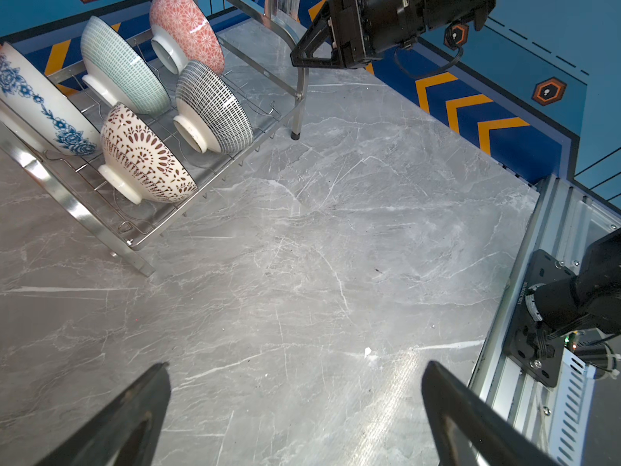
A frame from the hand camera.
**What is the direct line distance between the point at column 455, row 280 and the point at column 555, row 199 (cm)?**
about 32.4 cm

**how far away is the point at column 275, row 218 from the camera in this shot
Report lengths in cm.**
about 38.7 cm

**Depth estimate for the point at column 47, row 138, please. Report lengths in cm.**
about 26.0 cm

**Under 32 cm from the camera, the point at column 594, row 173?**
nope

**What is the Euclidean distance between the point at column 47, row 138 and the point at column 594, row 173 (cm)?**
about 87.8 cm

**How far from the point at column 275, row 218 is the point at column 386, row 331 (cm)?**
about 21.2 cm

